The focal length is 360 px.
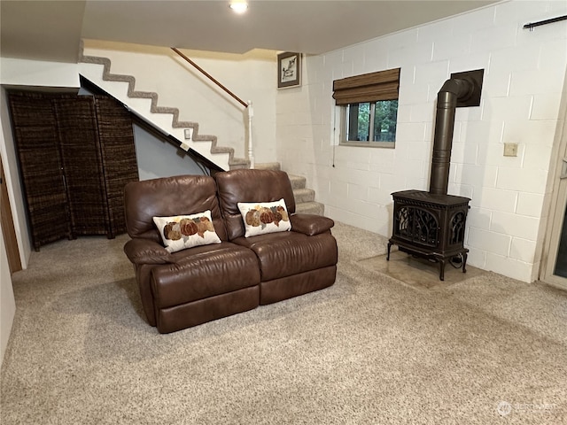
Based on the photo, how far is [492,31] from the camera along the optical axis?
9.95ft

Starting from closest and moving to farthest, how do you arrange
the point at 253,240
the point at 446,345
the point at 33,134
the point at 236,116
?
1. the point at 446,345
2. the point at 253,240
3. the point at 33,134
4. the point at 236,116

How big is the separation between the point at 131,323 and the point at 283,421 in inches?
53.9

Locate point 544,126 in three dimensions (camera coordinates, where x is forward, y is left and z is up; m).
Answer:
(2.79, -2.02, 0.67)

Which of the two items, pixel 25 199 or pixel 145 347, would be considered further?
pixel 25 199

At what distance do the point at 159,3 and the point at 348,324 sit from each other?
2881mm

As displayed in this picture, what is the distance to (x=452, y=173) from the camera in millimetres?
3486

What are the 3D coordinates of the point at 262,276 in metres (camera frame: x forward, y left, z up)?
(2.64, 0.15, -0.47)

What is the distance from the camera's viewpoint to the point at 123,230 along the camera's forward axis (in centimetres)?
463

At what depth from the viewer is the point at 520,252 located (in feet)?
10.0

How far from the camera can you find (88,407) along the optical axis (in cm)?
173

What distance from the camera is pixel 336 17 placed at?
3320 millimetres

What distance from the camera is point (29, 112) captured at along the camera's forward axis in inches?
153

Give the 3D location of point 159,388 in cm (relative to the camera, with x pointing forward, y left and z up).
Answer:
(186, 64, -91)

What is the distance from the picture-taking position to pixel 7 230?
10.8 feet

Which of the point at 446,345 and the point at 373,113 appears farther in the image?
the point at 373,113

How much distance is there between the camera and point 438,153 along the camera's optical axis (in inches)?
130

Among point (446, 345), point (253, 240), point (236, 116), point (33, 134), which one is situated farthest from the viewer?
point (236, 116)

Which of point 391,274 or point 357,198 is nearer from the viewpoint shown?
point 391,274

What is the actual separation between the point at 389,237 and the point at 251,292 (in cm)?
225

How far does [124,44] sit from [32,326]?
3842 mm

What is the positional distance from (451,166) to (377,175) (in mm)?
981

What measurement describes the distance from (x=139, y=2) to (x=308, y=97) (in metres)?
2.79
